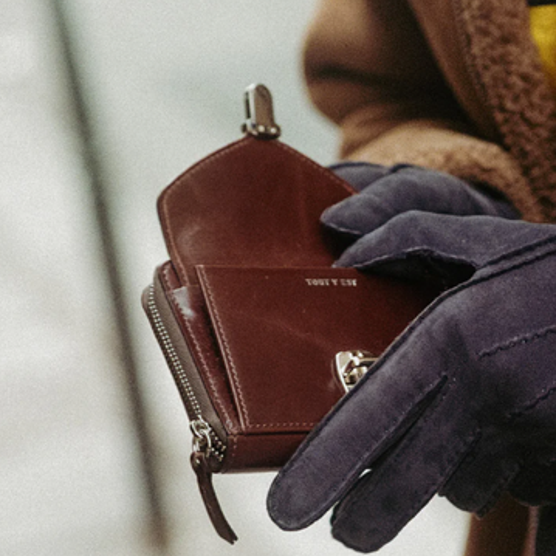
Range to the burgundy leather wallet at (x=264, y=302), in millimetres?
around 422 mm
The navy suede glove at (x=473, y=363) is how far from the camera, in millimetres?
around 379 mm
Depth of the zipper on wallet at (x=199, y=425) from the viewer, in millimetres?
around 406 mm
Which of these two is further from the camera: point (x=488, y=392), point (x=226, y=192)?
point (x=226, y=192)
